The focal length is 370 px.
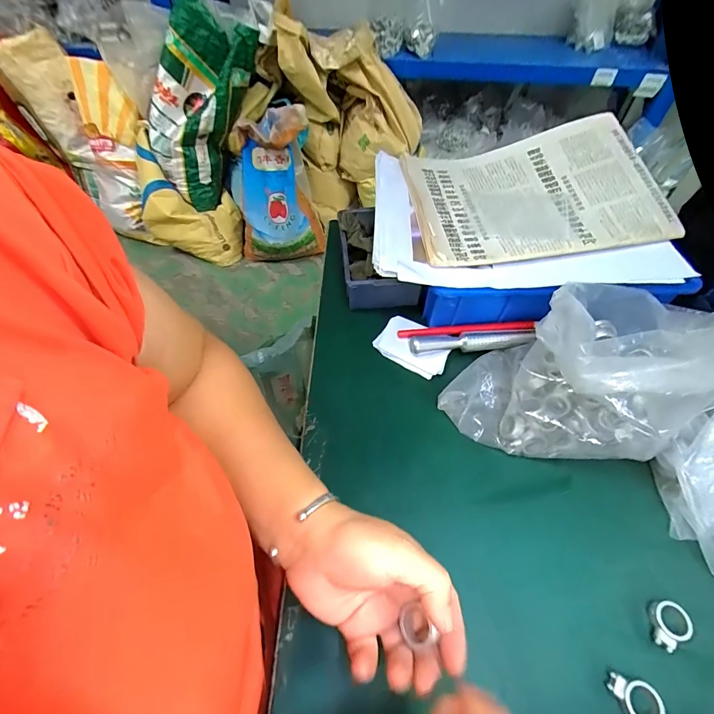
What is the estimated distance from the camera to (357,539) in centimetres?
22.1

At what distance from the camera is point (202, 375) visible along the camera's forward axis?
0.913 ft

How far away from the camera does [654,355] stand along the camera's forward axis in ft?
0.88

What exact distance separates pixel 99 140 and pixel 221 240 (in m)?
0.88

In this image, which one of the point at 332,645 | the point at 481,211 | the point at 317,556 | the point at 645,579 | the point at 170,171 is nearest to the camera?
the point at 317,556

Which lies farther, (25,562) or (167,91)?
(167,91)

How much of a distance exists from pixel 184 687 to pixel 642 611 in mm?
338

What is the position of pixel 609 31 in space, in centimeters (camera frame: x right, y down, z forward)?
(88.3, -114.0, 130.3)

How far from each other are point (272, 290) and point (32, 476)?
4.816ft

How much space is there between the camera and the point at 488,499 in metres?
0.35

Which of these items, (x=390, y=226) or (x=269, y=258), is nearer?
(x=390, y=226)

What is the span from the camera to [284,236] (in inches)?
59.22

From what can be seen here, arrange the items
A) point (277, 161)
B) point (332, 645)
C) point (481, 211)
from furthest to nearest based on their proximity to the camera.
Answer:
point (277, 161) → point (481, 211) → point (332, 645)

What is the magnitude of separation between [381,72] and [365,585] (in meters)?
1.31

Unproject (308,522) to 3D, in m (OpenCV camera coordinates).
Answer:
(-0.031, 0.104, 0.233)

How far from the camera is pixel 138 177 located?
1.69 meters

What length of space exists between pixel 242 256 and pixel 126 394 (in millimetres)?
1640

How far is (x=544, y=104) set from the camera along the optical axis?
1.53m

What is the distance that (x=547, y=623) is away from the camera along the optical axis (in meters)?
0.30

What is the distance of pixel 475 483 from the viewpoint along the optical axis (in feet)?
1.16

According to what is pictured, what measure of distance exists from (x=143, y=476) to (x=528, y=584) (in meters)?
0.31

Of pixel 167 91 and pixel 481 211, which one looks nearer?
pixel 481 211

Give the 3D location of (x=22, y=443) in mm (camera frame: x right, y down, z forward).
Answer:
(-108, 28, 119)
